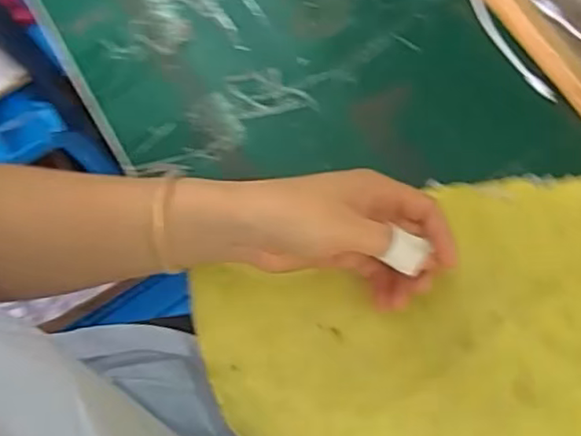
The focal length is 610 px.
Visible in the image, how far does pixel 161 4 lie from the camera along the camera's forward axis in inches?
20.39

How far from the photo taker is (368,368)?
0.386 metres

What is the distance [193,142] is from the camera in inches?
18.50

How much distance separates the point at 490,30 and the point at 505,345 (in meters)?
0.242

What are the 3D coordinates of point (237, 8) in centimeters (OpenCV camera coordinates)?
(-3.6, -16.4, 50.3)

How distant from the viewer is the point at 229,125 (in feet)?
1.537

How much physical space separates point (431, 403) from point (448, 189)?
0.465ft

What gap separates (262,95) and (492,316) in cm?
23.3

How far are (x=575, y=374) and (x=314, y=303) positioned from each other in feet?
0.571

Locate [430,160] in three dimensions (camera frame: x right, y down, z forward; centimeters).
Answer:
(10.2, -4.1, 42.9)

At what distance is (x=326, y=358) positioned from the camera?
0.395 metres

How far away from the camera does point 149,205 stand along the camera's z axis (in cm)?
38.2

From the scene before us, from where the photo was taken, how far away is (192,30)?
1.647 ft

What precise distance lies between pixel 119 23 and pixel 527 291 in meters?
0.370

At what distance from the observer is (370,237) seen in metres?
0.341

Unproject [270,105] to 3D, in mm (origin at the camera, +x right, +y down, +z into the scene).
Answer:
(-10, -82, 466)

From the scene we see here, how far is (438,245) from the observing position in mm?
366

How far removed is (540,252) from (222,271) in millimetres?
211
